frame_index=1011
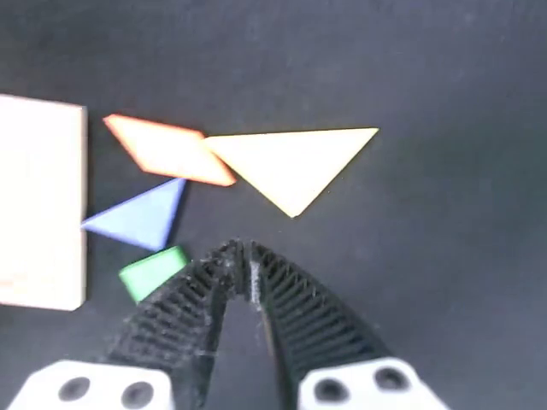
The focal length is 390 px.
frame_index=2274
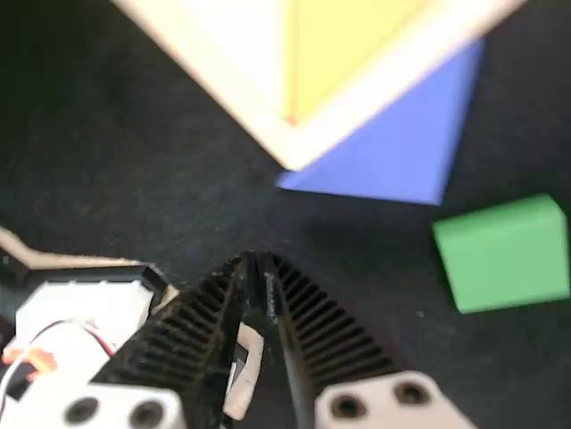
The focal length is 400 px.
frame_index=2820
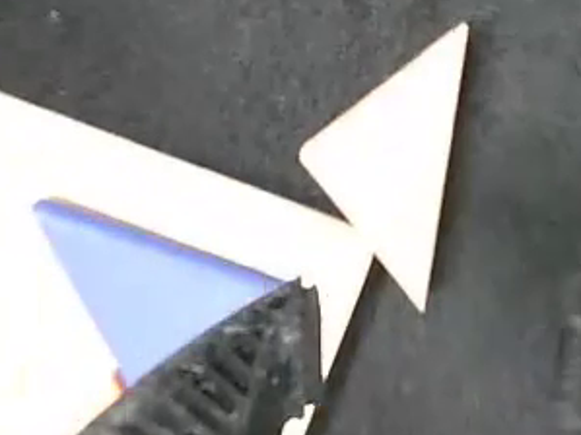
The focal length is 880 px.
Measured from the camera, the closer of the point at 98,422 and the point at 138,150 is the point at 98,422.
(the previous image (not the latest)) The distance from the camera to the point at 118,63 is 12 cm.
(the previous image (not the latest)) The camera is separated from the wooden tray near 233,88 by 12 cm.
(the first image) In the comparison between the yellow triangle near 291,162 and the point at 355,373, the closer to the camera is the point at 355,373.
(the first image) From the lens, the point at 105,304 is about 25 cm away.
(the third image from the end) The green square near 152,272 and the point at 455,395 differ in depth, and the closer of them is the green square near 152,272.
